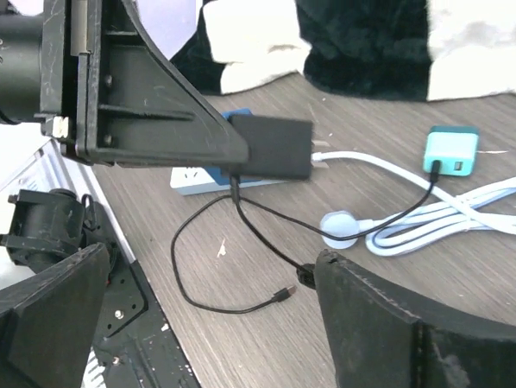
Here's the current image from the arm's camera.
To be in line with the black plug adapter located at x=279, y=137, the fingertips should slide 3.8 centimetres right.
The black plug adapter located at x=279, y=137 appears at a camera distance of 20.8 centimetres.
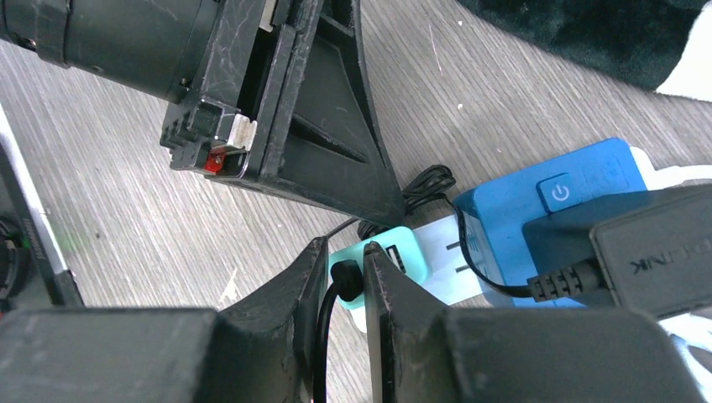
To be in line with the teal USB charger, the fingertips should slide 2.1 centimetres right.
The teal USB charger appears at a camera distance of 14.9 centimetres.
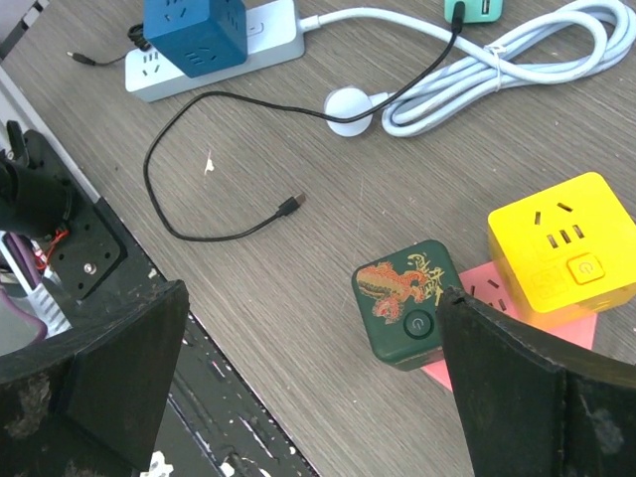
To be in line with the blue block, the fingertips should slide 8.9 centimetres left.
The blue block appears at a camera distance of 31.7 centimetres.
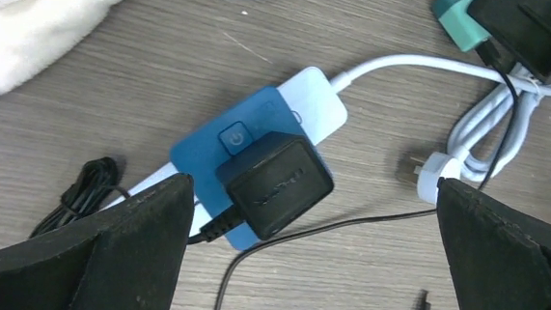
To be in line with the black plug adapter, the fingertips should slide 1.3 centimetres left.
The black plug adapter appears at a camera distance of 14.9 centimetres.
